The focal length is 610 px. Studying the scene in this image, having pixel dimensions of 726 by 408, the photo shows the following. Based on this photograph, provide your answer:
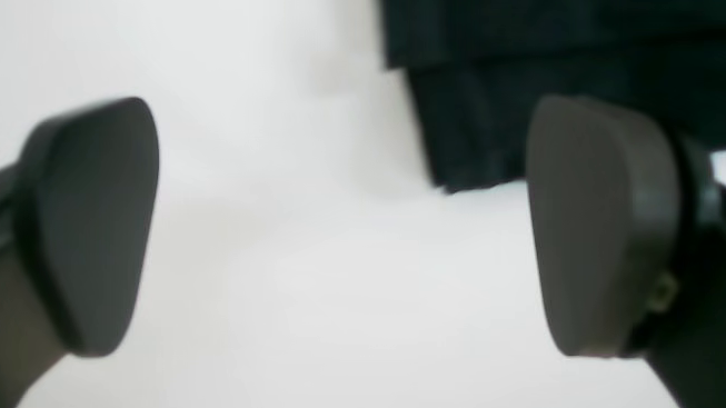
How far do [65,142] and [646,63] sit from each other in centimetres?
15.0

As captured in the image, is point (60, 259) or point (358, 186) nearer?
point (60, 259)

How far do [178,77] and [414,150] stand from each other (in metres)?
0.091

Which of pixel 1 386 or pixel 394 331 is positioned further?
pixel 394 331

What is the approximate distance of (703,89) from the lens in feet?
0.536

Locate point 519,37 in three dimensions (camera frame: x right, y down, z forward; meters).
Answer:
(0.045, -0.048, 0.171)

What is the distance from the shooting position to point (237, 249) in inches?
8.75

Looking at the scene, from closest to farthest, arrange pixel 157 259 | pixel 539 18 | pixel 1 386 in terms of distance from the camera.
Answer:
pixel 1 386 → pixel 539 18 → pixel 157 259

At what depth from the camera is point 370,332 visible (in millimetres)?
212

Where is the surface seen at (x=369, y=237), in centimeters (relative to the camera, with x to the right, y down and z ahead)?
(0.2, 1.1, 20.5)

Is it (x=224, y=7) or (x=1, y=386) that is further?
(x=224, y=7)

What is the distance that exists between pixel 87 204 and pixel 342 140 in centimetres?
12.4

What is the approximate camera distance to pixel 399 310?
20.7 cm

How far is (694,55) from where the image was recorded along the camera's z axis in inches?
6.37

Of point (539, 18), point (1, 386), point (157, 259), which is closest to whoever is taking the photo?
point (1, 386)

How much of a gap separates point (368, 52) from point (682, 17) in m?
0.091

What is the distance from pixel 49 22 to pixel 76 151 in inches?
7.19

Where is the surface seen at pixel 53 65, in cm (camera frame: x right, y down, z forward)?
(-12.1, -5.5, 23.3)

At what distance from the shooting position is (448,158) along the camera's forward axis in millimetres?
185

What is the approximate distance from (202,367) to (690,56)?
0.198 meters

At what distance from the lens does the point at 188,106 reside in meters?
0.217

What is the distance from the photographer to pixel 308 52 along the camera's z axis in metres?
0.200

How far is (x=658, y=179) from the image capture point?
0.069 m
